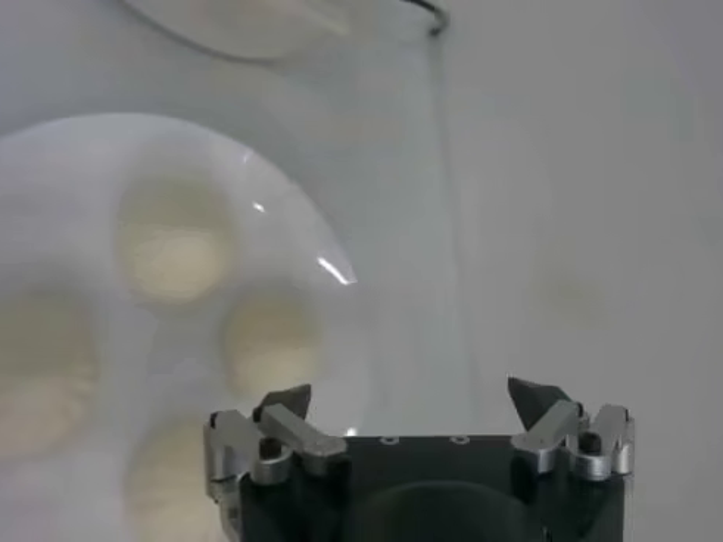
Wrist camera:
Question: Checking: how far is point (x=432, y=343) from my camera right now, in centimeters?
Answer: 56.2

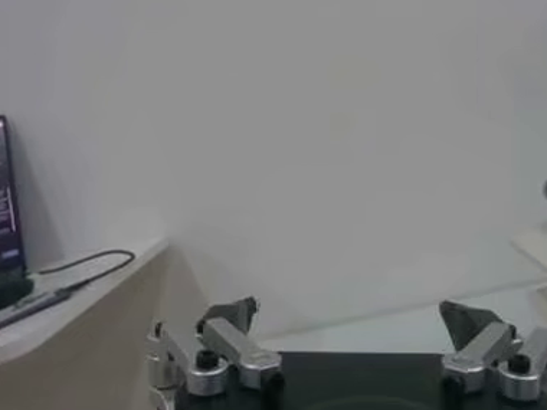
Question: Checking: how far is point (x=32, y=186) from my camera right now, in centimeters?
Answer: 84.3

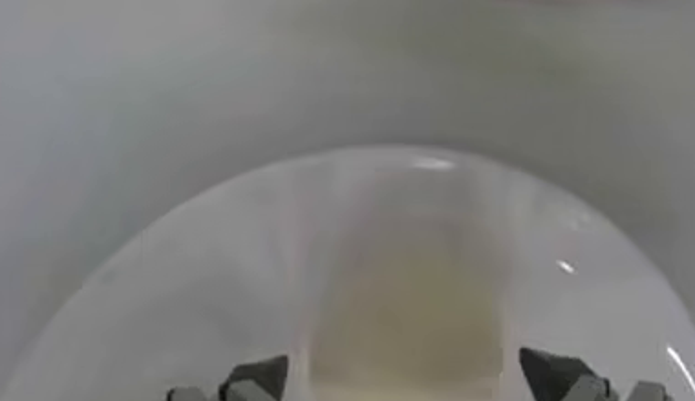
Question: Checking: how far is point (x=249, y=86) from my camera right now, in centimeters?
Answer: 24.8

